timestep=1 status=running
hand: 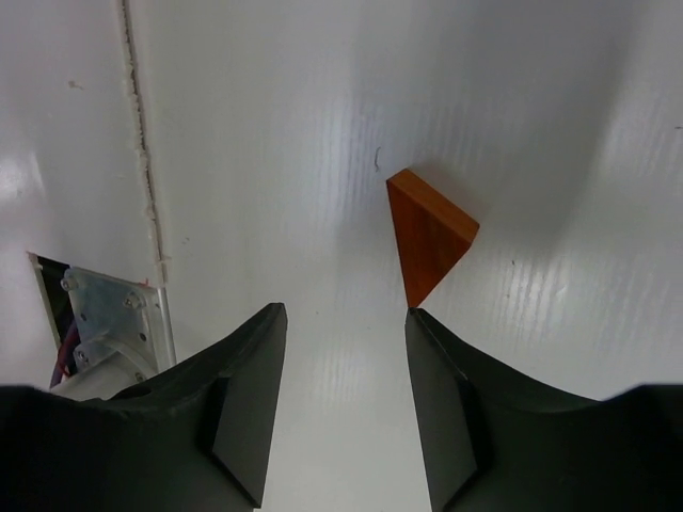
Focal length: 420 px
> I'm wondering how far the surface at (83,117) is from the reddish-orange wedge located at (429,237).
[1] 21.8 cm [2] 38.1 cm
[1]
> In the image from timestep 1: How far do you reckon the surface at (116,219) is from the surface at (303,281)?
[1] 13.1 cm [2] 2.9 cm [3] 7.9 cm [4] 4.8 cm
[1]
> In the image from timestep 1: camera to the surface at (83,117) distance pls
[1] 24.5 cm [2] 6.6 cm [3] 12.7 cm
[1]
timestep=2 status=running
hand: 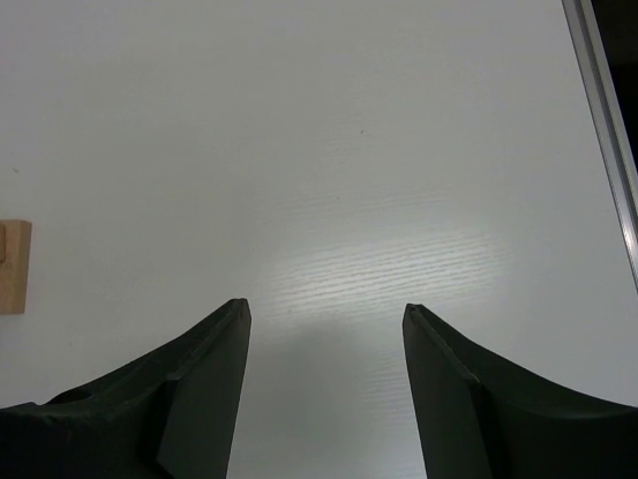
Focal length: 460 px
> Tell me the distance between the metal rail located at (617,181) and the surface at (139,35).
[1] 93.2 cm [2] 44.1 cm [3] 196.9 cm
[2]
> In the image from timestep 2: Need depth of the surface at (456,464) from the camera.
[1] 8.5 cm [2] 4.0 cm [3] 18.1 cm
[1]
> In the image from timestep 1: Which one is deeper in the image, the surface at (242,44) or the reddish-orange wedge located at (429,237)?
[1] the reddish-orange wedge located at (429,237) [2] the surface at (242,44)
[2]
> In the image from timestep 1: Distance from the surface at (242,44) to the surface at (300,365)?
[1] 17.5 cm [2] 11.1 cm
[1]
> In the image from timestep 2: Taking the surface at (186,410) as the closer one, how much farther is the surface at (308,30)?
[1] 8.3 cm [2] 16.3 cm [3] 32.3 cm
[3]
